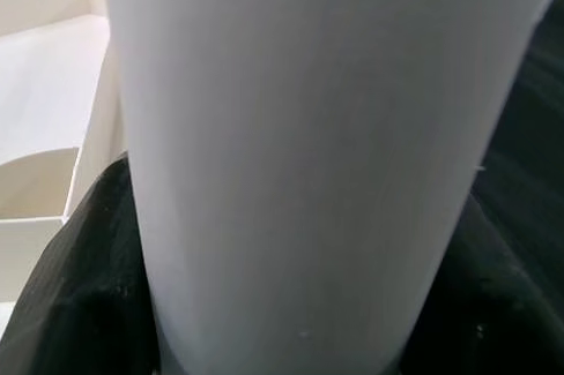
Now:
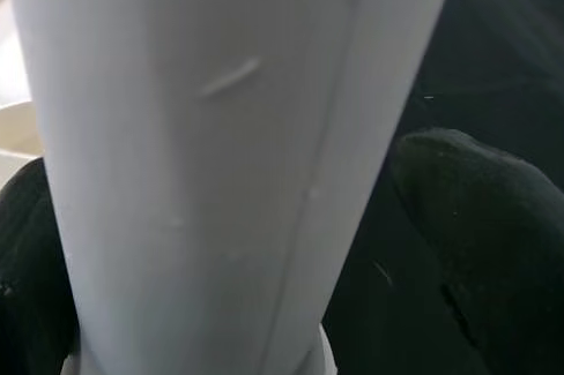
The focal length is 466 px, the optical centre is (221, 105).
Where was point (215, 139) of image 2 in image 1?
[402, 128]
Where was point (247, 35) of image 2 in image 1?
[442, 15]
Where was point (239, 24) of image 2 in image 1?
[435, 6]
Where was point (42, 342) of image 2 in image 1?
on the gripper
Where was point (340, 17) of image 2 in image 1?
out of view
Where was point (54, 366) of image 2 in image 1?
on the gripper
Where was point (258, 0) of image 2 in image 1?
out of view
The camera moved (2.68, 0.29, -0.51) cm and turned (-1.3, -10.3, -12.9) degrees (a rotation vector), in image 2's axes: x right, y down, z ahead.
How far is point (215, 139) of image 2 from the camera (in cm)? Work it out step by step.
Same point in image 1: (402, 128)
Lens distortion: small
Corrected for the turn = (402, 128) rotated by (1.3, 10.3, 12.9) degrees = (496, 172)
Shift in x = 496 - 215 = 281 px
Pixels from centre = 496 - 221 = 275 px
Depth = (focal length × move right - pixels from centre × move ahead) / shift = (466 × 2.68 - 275 × (-0.51)) / 281 = (1248.88 - (-140.25)) / 281 = 1389.13 / 281 = 4.9 cm
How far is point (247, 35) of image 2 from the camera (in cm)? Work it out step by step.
Same point in image 1: (442, 15)
Lens distortion: small
Corrected for the turn = (442, 15) rotated by (1.3, 10.3, 12.9) degrees = (574, 61)
Shift in x = 574 - 247 = 327 px
Pixels from centre = 574 - 221 = 353 px
Depth = (focal length × move right - pixels from centre × move ahead) / shift = (466 × 2.68 - 353 × (-0.51)) / 327 = (1248.88 - (-180.03)) / 327 = 1428.91 / 327 = 4.4 cm
